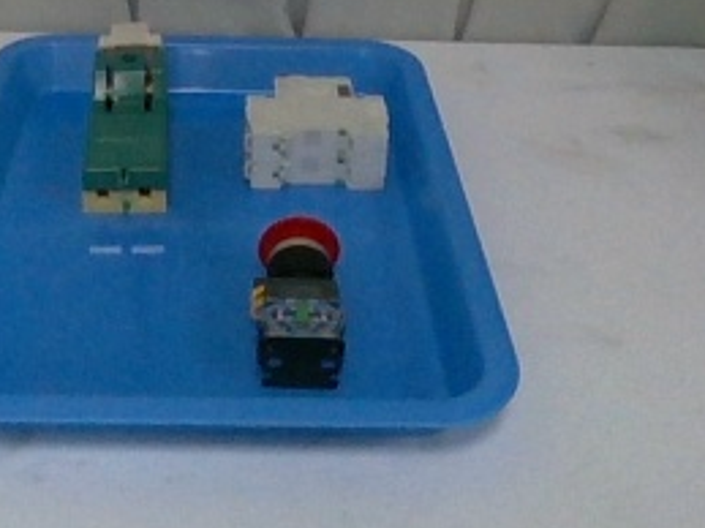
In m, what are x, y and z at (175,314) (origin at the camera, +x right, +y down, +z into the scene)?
(-0.081, 0.023, 0.499)

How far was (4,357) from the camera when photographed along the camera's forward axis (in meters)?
0.468

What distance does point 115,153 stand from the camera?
0.548 meters

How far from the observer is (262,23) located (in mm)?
713

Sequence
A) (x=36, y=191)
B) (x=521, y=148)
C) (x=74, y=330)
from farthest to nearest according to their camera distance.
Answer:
1. (x=521, y=148)
2. (x=36, y=191)
3. (x=74, y=330)

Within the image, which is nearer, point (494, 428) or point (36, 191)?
point (494, 428)

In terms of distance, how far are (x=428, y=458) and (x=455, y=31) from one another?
0.376 m

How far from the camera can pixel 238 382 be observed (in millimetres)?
469

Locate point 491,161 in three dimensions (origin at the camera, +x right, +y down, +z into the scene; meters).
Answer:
(0.078, -0.059, 0.627)

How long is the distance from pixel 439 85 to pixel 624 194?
0.474 ft

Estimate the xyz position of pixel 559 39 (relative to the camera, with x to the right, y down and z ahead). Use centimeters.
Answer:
(13.9, -15.3, 74.4)

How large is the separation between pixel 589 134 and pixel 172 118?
24.7cm

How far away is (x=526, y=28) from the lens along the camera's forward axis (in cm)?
73.7

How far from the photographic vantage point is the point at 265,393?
46.5 centimetres

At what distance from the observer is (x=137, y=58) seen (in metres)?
0.598

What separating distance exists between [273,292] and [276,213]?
10.6 cm

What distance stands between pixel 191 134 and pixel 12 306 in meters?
0.169

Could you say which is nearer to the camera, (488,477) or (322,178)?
(488,477)

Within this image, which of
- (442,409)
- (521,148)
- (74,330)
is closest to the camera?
(442,409)

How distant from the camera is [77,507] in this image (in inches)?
16.16

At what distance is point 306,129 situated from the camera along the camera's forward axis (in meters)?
0.566

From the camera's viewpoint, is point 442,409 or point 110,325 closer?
point 442,409

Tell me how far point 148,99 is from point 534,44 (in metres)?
0.293
